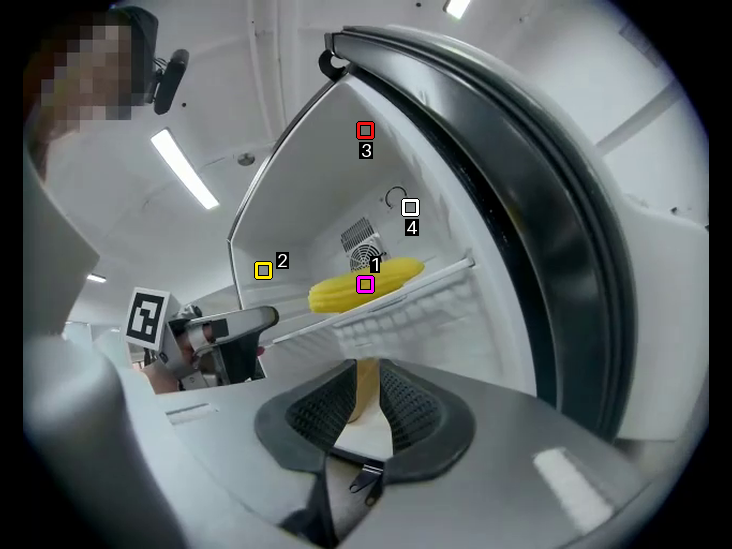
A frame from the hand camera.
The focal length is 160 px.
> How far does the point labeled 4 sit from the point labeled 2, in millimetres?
350
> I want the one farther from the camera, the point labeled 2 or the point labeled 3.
point labeled 2
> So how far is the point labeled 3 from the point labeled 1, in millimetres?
224
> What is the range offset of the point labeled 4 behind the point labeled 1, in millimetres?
101
